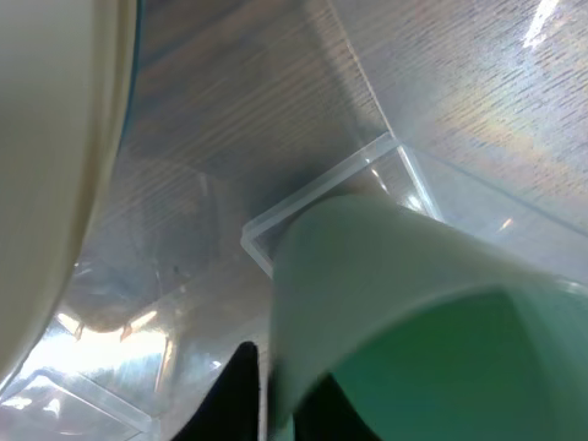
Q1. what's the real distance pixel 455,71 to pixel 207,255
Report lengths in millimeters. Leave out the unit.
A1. 115

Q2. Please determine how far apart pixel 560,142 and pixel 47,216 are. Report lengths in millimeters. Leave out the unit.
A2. 201

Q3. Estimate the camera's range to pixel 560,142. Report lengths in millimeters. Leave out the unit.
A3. 167

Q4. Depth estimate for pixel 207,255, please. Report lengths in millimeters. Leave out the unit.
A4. 160

